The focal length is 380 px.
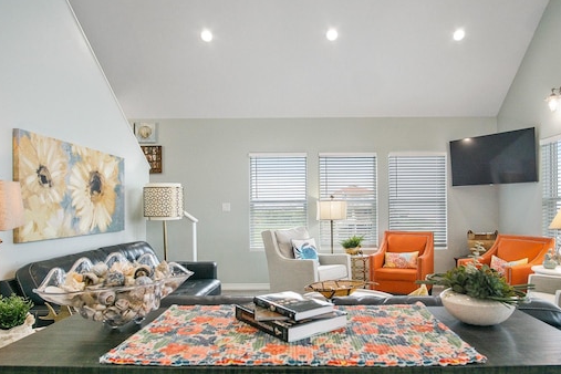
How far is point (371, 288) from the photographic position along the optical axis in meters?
4.80

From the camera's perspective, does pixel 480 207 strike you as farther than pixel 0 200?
Yes

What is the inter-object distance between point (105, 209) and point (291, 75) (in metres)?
2.76

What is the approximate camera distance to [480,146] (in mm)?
5014

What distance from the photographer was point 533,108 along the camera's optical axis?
4475 mm

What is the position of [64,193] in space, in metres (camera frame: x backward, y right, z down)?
(-3.22, -1.77, 0.06)

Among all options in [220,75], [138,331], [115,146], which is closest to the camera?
[138,331]

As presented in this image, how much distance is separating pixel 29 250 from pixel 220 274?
2.93 meters

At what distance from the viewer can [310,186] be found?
549 centimetres

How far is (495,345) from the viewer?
995 millimetres

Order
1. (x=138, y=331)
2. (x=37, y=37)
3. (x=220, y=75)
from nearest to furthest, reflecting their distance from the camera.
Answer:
(x=138, y=331) < (x=37, y=37) < (x=220, y=75)

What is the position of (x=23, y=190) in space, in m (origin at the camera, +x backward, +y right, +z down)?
(-2.74, -1.78, 0.03)

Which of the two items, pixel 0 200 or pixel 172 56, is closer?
pixel 0 200

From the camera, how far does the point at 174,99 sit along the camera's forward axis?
208 inches

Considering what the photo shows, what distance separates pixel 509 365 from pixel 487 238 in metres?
4.79

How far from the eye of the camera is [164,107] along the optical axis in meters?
5.40

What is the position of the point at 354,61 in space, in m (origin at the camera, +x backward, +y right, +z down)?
(-4.77, 0.94, -1.58)

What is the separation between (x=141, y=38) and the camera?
4.60m

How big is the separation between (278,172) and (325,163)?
71 centimetres

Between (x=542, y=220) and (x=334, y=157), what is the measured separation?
2.75 m

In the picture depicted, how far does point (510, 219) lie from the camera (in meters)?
4.98

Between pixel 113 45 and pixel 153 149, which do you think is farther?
pixel 153 149

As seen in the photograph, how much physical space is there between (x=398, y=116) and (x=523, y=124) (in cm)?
160
